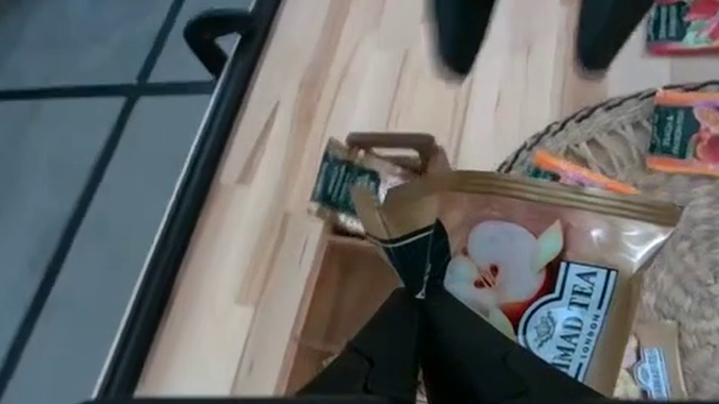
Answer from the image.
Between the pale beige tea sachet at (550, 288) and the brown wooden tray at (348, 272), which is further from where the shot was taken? brown wooden tray
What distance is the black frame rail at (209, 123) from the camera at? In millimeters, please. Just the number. 503
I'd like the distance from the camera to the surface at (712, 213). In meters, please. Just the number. 0.299
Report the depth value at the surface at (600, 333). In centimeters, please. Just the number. 10.5
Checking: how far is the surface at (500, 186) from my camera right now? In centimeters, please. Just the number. 10.2
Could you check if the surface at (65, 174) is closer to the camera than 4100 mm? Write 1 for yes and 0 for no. 1
